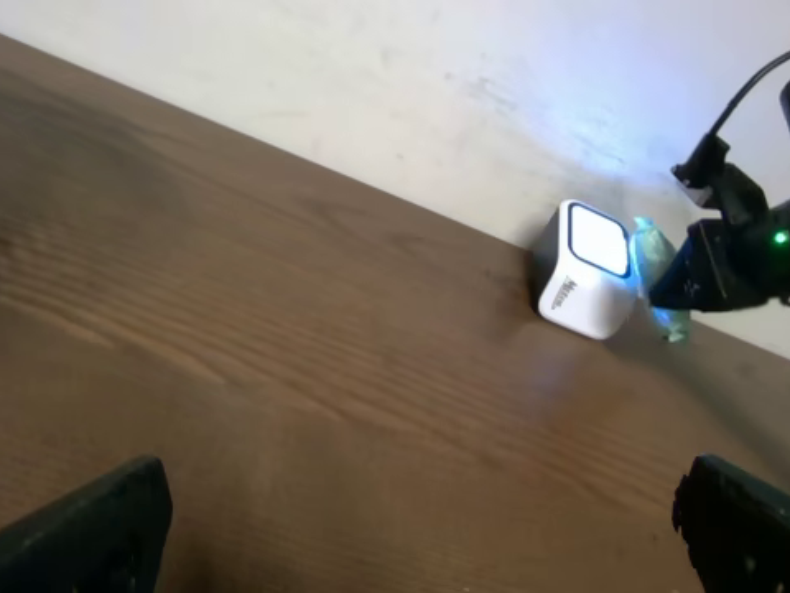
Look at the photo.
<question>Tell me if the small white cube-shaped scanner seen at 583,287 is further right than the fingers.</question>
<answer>yep</answer>
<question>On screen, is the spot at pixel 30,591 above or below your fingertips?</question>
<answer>below</answer>
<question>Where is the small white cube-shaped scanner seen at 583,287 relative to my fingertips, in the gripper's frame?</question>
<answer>right: 15.3 cm, down: 14.0 cm and forward: 38.5 cm</answer>
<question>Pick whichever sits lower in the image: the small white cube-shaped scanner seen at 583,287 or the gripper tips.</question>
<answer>the gripper tips</answer>
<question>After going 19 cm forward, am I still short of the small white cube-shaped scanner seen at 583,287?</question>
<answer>yep</answer>
